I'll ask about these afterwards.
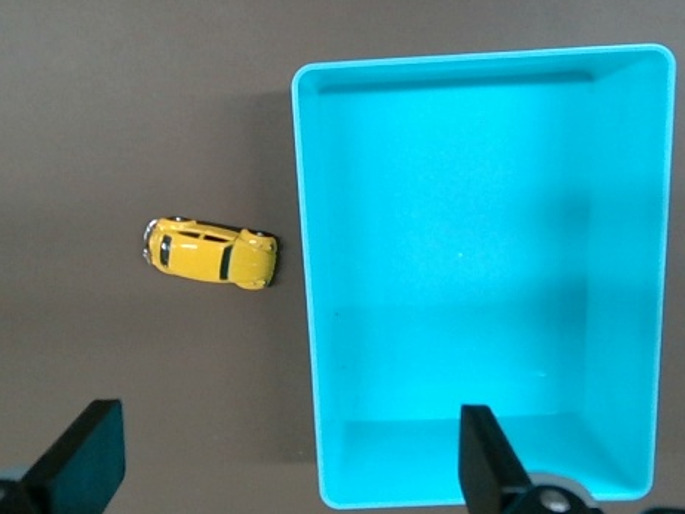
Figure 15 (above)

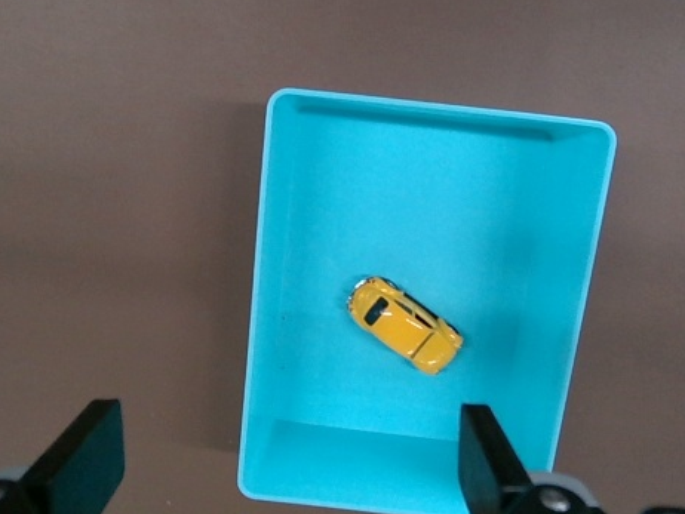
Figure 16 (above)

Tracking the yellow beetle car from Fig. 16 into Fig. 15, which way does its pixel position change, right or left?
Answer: Left.
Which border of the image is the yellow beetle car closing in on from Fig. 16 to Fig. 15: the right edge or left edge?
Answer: Left edge.
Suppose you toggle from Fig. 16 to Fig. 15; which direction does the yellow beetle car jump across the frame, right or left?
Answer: Left.
